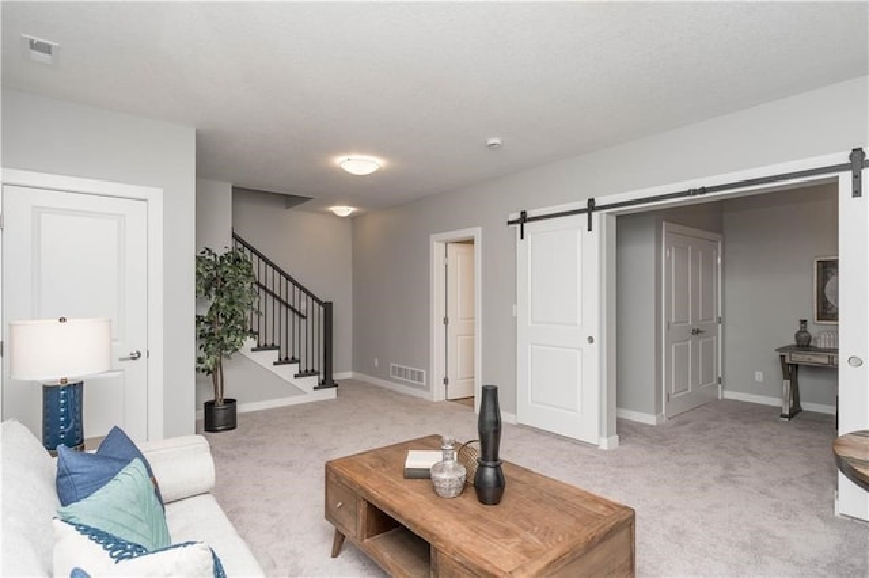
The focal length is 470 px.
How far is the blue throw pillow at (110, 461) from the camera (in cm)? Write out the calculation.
Edge pixels: (55, 483), (158, 483)
Real size ≈ 32.5 cm
Size in pixels = 158 − 55 = 103 px
Distance from the camera = focal length × real size / size in pixels = 470 × 32.5 / 103 = 148.3 cm
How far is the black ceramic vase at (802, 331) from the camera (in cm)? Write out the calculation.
Edge pixels: (803, 318), (803, 347)
Real size ≈ 32.4 cm
Size in pixels = 347 − 318 = 29 px
Distance from the camera = focal length × real size / size in pixels = 470 × 32.4 / 29 = 525.1 cm
